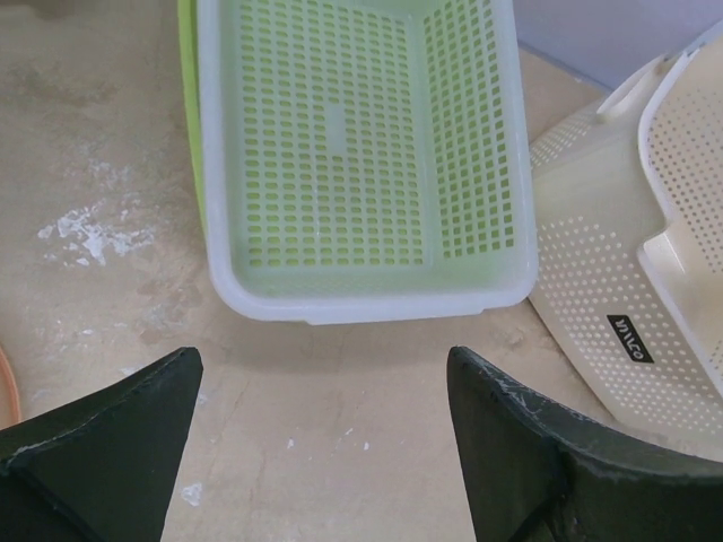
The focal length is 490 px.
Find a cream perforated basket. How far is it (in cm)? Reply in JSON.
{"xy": [677, 183], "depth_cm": 60.9}
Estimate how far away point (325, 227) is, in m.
0.435
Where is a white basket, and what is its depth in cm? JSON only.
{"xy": [372, 226], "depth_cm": 45.3}
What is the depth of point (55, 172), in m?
0.361
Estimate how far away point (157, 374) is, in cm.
11.0
